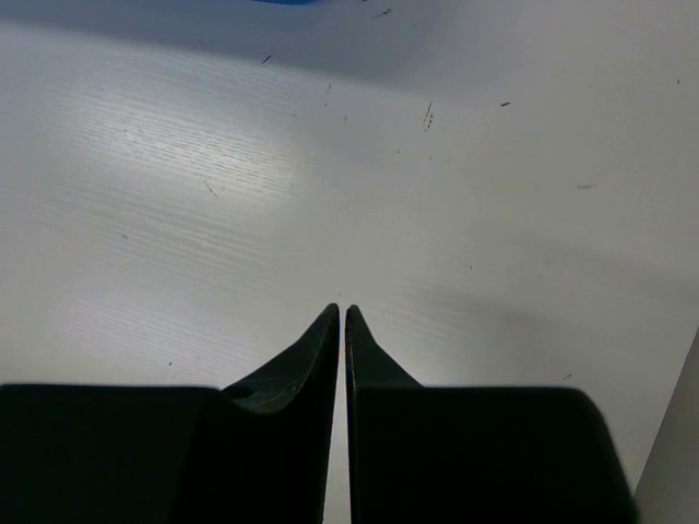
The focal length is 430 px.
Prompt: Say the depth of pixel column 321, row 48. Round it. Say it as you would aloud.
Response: twenty-nine centimetres

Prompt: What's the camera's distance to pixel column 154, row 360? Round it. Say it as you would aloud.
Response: thirty-two centimetres

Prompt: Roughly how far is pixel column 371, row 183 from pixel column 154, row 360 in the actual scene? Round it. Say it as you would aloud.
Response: twenty-one centimetres

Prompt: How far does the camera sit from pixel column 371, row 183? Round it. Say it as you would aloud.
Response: thirty centimetres

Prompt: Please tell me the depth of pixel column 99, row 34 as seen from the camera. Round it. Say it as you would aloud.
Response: twenty-nine centimetres

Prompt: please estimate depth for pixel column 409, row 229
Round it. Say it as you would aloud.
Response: thirty centimetres

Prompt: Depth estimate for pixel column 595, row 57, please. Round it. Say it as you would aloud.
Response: twenty-nine centimetres

